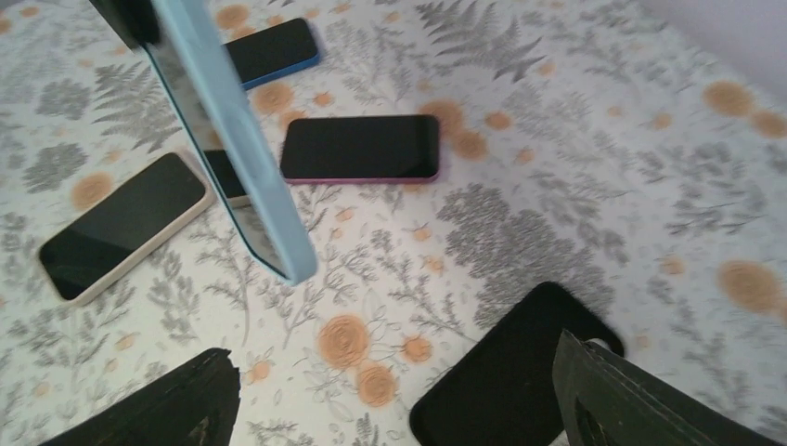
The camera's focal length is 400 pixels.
In a 1x2 grid whose cells are indexed by decreasing x, which cell contains the cream phone case at [175, 225], column 1 or column 0? -> column 1
After rotating the image 180 degrees, would the magenta-edged phone at [365, 149] be shown higher than the blue-edged phone at [277, 51]? -> yes
